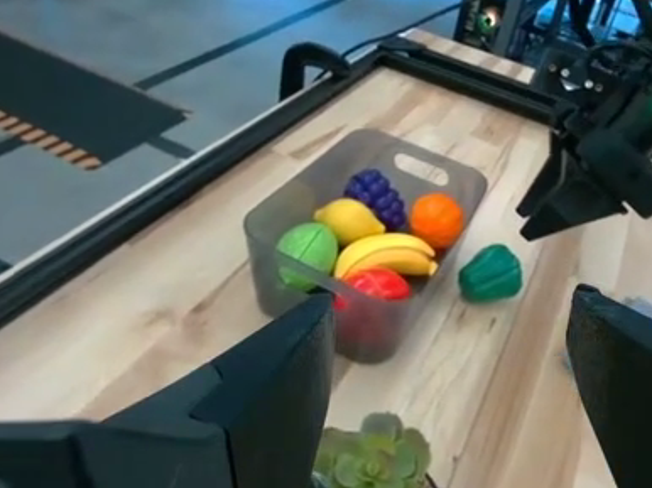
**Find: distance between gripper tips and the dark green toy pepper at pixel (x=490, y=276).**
Approximately 14.4 in.

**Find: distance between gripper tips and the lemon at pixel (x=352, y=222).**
Approximately 14.8 in.

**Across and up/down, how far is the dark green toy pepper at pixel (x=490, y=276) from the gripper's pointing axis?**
2.7 in right, 5.9 in down.

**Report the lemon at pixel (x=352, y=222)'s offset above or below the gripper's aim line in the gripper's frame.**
4.4 in down.

